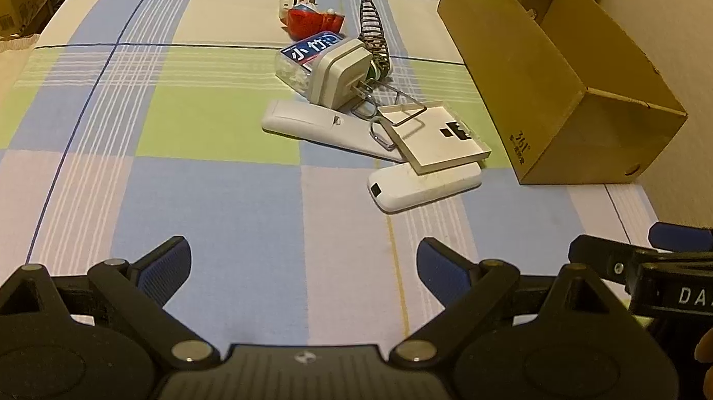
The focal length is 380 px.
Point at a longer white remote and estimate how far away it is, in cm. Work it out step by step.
Location: (312, 122)
Endpoints: (331, 145), (339, 112)
Apparent size = √((339 − 331)² + (145 − 112)²) = 34 px
Actual size ≈ 3.3 cm
Distance = focal length × actual size / apparent size = 380 × 3.3 / 34 = 36.9 cm
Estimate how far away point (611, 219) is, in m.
0.328
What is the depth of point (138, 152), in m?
0.322
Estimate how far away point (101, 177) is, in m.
0.300
